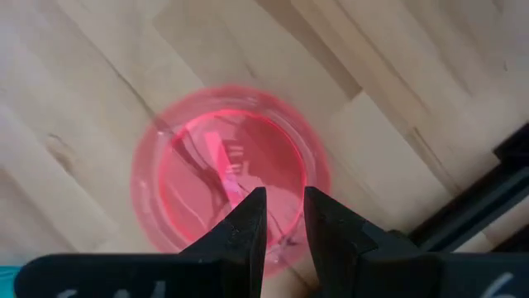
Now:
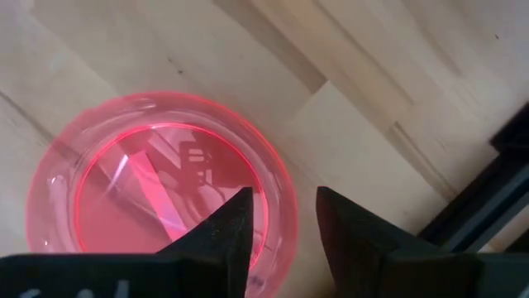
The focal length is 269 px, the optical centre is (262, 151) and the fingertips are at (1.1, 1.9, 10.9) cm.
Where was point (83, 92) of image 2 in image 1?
[180, 83]
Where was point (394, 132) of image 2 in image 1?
[412, 134]
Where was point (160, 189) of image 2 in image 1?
[227, 163]
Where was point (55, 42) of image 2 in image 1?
[166, 47]
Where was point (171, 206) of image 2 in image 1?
[233, 177]
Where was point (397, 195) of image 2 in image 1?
[411, 186]
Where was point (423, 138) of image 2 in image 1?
[436, 142]
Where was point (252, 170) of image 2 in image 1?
[299, 155]
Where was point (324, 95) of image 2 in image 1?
[359, 103]
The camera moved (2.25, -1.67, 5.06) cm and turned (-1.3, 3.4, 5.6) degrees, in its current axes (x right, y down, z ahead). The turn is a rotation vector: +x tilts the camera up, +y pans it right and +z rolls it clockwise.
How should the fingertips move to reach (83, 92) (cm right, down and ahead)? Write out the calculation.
Match in image 1: (180, 83)
Lens distortion: small
Corrected for the turn = (180, 83) rotated by (1.3, -3.4, -5.6) degrees = (155, 84)
Shift in x = 155 − 83 = 72 px
Pixels from centre = 155 − 262 = -107 px
Depth = (focal length × move right − pixels from centre × move ahead) ÷ shift = (269 × 2.25 − (-107) × 5.06) ÷ 72 = (605.25 − (-541.42)) ÷ 72 = 1146.67 ÷ 72 = 15.9 cm
Right of the camera ≈ -10.7 cm
Down from the camera ≈ -3.6 cm
From the fingertips = (right, down, depth) − fingertips = (-10.7, -3.6, 15.9) − (1.1, 1.9, 10.9) = (-11.8, -5.5, 5.0) cm
Between the fingers? no
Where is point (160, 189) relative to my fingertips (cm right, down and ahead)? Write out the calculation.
Match in image 1: (227, 163)
Lens distortion: small
Corrected for the turn = (227, 163) rotated by (1.3, -3.4, -5.6) degrees = (212, 161)
Shift in x = 212 − 160 = 52 px
Pixels from centre = 212 − 262 = -50 px
Depth = (focal length × move right − pixels from centre × move ahead) ÷ shift = (269 × 2.25 − (-50) × 5.06) ÷ 52 = (605.25 − (-253)) ÷ 52 = 858.25 ÷ 52 = 16.5 cm
Right of the camera = (x − centre x) × depth ÷ focal length = (160 − 262) × 16.5 ÷ 269 = -6.3 cm
Down from the camera = (y − centre y) × depth ÷ focal length = (189 − 151) × 16.5 ÷ 269 = 2.3 cm
From the fingertips = (right, down, depth) − fingertips = (-6.3, 2.3, 16.5) − (1.1, 1.9, 10.9) = (-7.4, 0.4, 5.6) cm
Between the fingers? no
